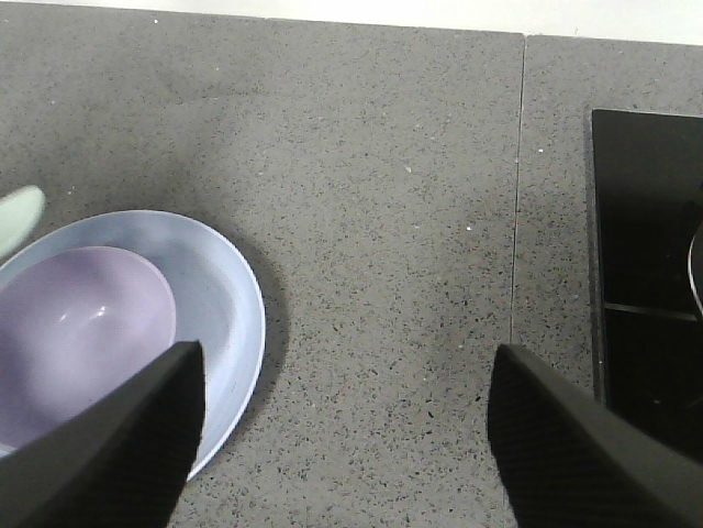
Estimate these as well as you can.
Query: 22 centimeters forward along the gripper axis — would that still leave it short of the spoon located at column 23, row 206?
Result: Yes
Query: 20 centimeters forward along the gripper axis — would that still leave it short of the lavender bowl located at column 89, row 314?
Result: Yes
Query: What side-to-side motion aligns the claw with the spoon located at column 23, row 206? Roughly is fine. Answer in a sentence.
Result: With respect to the gripper tips, the lateral displacement of the spoon located at column 23, row 206 is 11 inches to the left.
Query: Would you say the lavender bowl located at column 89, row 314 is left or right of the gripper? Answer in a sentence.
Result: Compared with the jaws, the lavender bowl located at column 89, row 314 is off to the left.
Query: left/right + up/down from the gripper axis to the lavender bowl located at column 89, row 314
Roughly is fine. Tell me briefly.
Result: It's 7 inches to the left and 5 inches down.
